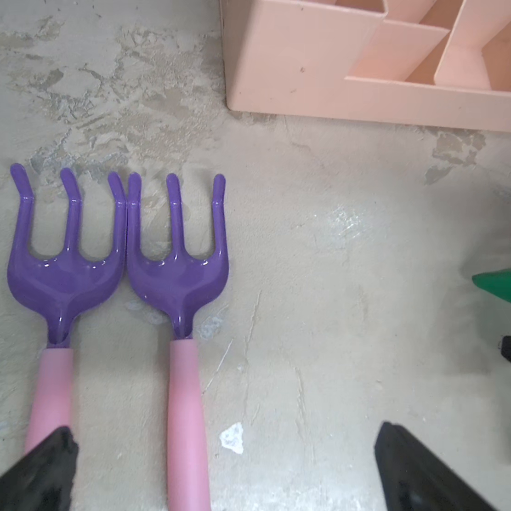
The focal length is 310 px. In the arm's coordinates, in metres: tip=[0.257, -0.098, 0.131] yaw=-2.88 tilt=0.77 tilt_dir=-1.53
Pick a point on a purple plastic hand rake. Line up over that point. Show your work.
Purple plastic hand rake: pixel (59, 286)
Going straight down, the gripper lands at: (200, 402)
Offset right in the image ≈ -0.092 m
Offset up in the image ≈ 0.068 m
Image right, in the arm's axes = (cos(yaw), sin(yaw)) = (cos(-2.88), sin(-2.88)) = (-0.966, -0.259)
Image up, in the arm's axes = (-sin(yaw), cos(yaw)) = (0.259, -0.966)
Move = offset right × image right + offset up × image up = -0.092 × (-0.966, -0.259) + 0.068 × (0.259, -0.966) = (0.106, -0.042) m
Target = tip + move = (0.257, -0.098) + (0.106, -0.042) = (0.363, -0.140) m
Length of the move = √(0.106² + (-0.042)²) = 0.114 m
Lined up before moving (within 0.02 m)? 0.114 ≥ 0.02, so no
